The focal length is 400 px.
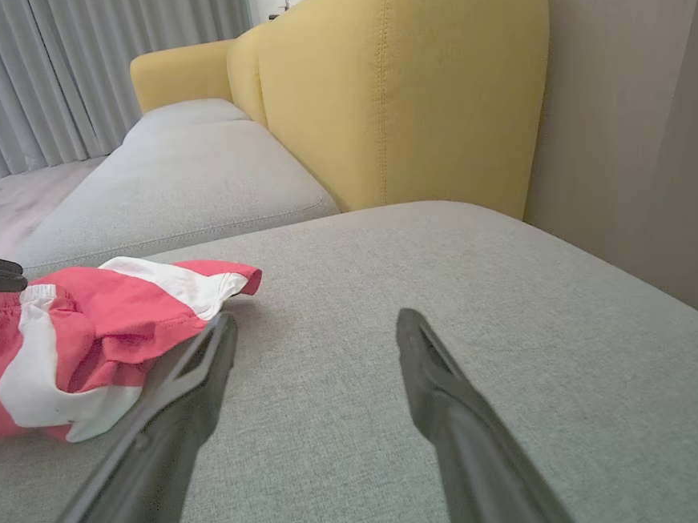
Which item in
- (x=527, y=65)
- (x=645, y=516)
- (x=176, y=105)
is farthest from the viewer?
(x=176, y=105)

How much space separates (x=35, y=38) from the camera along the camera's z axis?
279.4cm

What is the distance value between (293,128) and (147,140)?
48.5cm

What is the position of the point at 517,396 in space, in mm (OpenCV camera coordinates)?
(95, 77, 227)

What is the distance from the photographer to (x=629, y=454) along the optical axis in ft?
0.641

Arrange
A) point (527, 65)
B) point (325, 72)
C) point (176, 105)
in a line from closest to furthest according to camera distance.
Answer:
point (527, 65)
point (325, 72)
point (176, 105)

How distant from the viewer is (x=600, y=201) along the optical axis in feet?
2.133

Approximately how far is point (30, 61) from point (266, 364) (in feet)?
12.630

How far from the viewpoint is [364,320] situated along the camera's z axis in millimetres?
290

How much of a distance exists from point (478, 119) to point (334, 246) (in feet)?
1.240

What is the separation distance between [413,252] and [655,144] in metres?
0.412

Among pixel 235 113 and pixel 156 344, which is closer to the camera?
pixel 156 344

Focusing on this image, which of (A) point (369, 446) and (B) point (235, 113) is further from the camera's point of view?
(B) point (235, 113)

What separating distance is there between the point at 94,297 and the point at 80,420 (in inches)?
4.12

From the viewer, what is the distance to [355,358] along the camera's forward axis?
255 mm

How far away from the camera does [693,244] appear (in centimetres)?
66.7

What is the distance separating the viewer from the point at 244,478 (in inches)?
7.27

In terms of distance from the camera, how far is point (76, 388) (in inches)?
7.70

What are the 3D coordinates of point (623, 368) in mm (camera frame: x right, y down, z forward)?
(165, 65, 246)

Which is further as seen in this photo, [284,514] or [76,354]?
[76,354]

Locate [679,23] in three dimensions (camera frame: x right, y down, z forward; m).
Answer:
(0.387, -0.280, 0.500)

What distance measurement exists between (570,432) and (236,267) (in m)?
0.229

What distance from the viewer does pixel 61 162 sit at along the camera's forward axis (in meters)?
3.131
